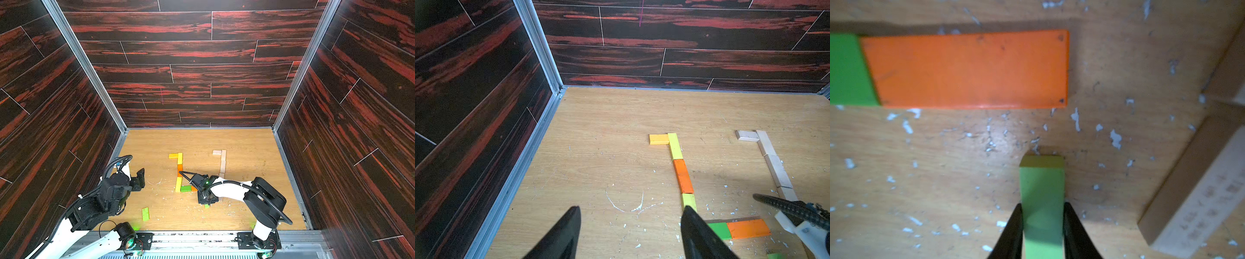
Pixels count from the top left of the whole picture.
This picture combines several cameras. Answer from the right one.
point x=913, y=101 depth:
6.9 centimeters
point x=1138, y=83 observed depth:
7.1 centimeters
the green block near x=1042, y=190 → the orange block near x=969, y=69 length:
6.6 centimeters
3D distance between point x=1138, y=83 and point x=1110, y=89:
1.3 centimeters
the green block near x=1042, y=190 distance from lens:
8.0 centimeters
